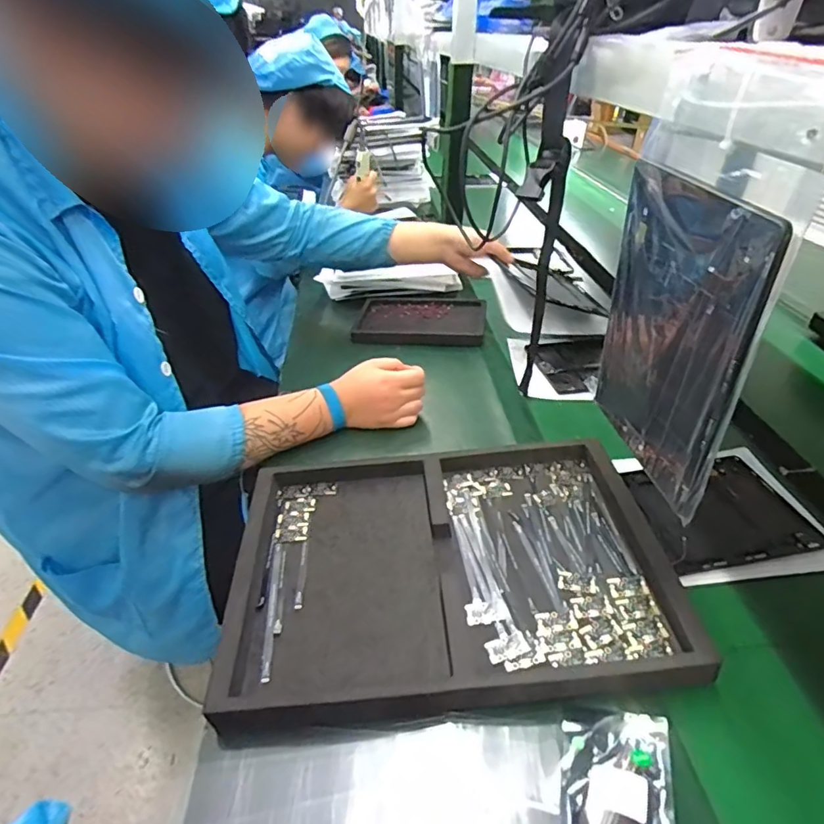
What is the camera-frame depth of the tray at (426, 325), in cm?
105.6
